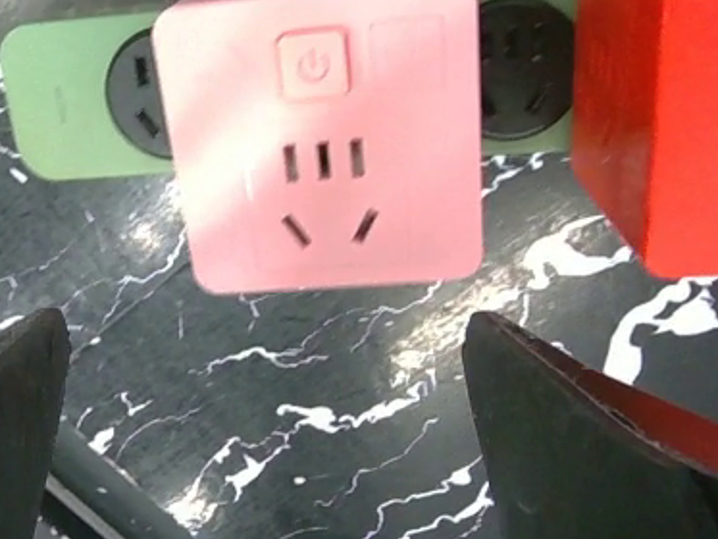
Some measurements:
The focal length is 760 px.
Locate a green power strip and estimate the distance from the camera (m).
<66, 101>, 0.20 meters
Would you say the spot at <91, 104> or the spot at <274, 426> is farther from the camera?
the spot at <274, 426>
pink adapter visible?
yes
